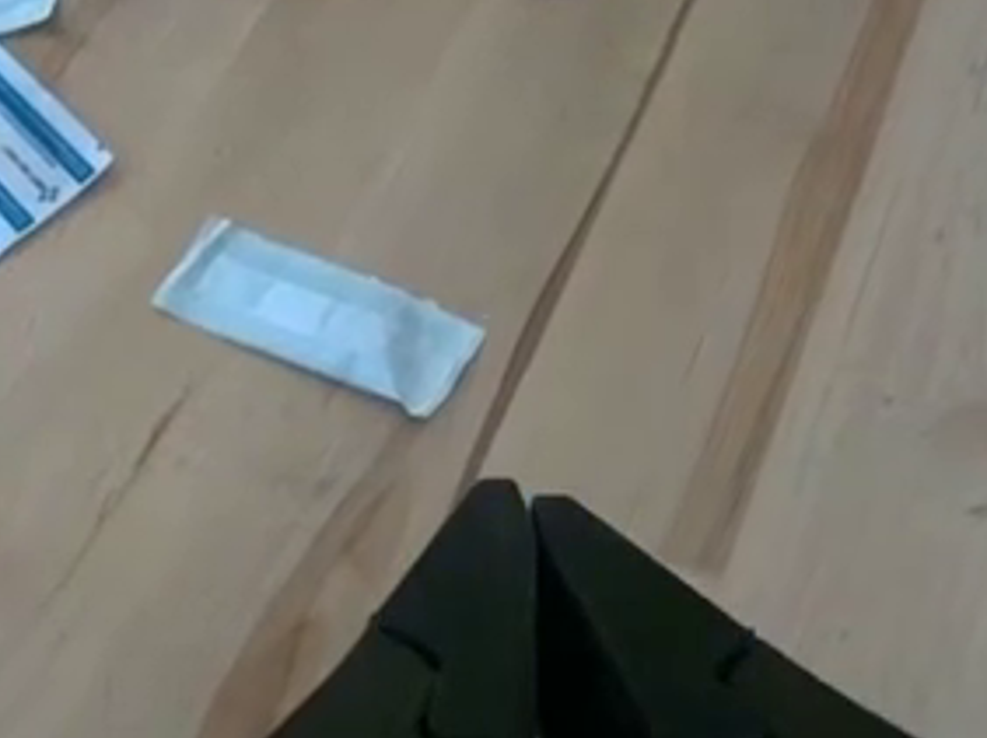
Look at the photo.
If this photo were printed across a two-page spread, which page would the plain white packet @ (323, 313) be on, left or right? left
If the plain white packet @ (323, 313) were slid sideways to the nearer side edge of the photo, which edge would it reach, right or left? left
